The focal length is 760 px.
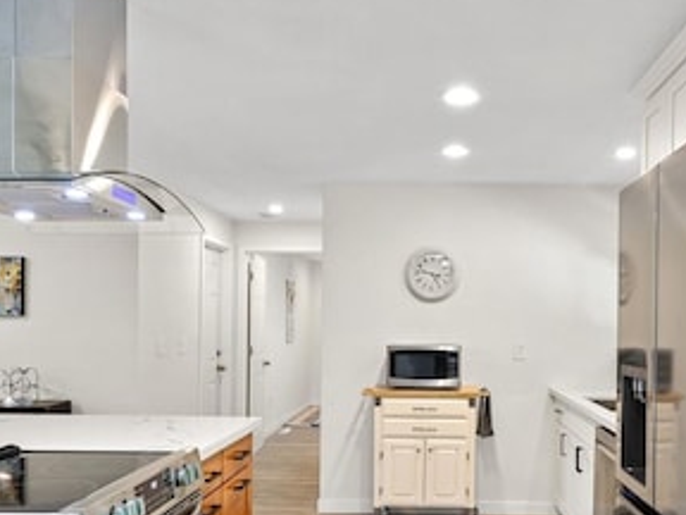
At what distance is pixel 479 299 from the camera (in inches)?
211

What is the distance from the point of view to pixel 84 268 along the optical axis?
17.7 ft

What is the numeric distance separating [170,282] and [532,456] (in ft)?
9.92

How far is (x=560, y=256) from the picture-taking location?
5.33m

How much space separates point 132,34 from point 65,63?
1.99ft

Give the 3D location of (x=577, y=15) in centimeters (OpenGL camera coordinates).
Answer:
(75, 77, -244)

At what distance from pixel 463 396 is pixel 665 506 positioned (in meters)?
3.12

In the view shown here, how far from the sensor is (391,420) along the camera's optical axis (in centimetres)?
490

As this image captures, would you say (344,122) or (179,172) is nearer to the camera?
(344,122)

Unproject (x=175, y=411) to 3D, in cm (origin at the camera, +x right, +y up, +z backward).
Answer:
(-129, -121, -599)

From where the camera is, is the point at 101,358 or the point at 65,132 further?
the point at 101,358

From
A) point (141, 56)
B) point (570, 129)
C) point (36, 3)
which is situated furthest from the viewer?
point (570, 129)

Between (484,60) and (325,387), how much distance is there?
3.04 meters

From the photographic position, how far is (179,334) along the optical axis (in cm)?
617

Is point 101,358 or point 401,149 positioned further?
point 101,358

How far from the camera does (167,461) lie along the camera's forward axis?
92.3 inches

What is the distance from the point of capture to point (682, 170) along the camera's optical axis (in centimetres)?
175

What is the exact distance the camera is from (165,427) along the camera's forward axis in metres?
3.12

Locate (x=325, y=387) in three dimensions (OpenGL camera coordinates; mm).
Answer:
(-116, -924, -5364)

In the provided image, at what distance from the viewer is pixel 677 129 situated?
2.64m

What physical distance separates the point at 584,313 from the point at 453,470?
148 centimetres

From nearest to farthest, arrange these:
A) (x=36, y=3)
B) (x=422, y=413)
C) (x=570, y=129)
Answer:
(x=36, y=3), (x=570, y=129), (x=422, y=413)

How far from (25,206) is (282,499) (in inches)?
152
